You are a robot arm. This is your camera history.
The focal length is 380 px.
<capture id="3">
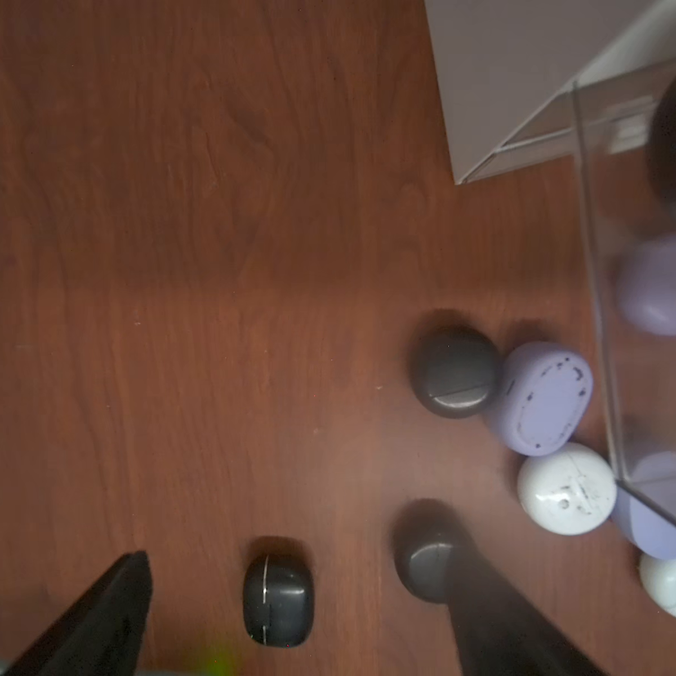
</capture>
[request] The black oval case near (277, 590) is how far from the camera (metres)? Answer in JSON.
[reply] {"estimate_m": 0.231}
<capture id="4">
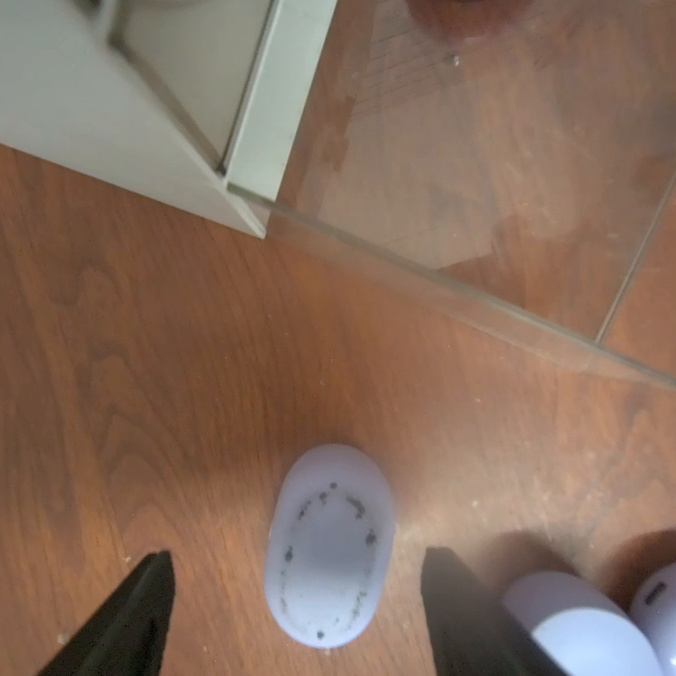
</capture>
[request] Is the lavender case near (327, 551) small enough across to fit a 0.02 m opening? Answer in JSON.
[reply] {"estimate": false}
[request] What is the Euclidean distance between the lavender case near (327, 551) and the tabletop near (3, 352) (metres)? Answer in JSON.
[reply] {"estimate_m": 0.150}
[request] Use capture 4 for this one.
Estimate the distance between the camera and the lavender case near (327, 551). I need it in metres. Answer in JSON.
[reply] {"estimate_m": 0.118}
